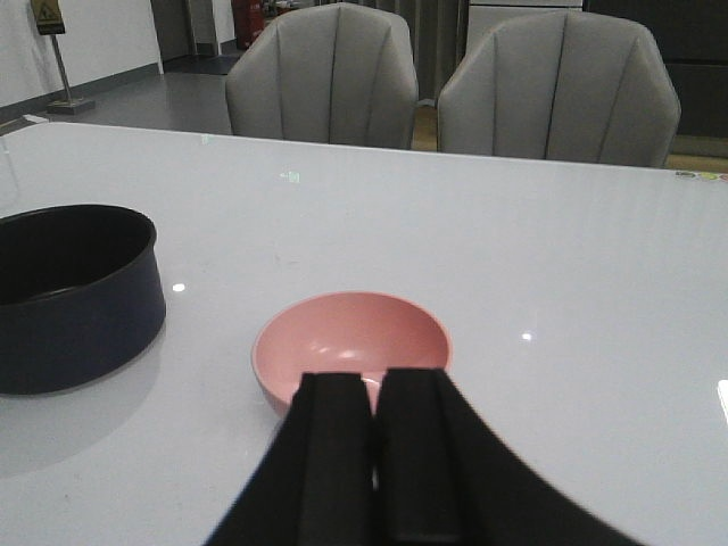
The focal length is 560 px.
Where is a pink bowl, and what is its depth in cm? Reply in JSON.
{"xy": [360, 332], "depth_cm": 43.4}
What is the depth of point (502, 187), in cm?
77.4
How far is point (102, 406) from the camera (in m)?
0.415
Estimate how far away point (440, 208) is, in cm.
71.7
